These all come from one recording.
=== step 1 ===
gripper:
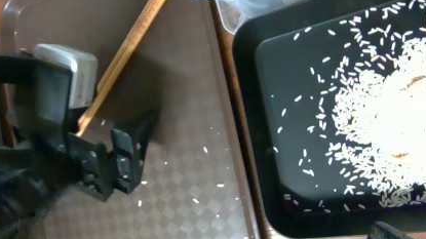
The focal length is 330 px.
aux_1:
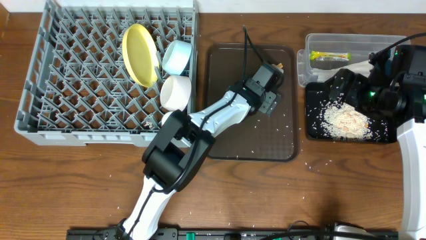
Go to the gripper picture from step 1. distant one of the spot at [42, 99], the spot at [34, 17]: spot at [34, 17]
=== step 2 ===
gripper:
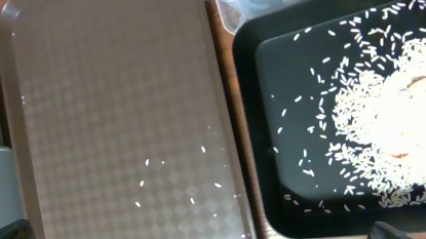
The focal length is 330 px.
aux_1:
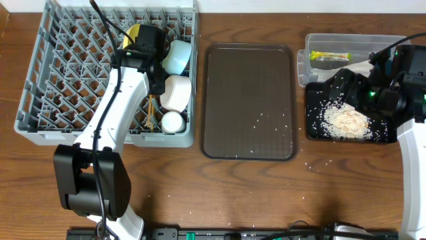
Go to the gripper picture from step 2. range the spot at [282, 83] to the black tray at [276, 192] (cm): 10.2
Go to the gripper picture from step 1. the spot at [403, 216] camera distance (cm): 27.4
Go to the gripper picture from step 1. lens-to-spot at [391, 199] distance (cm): 28.2
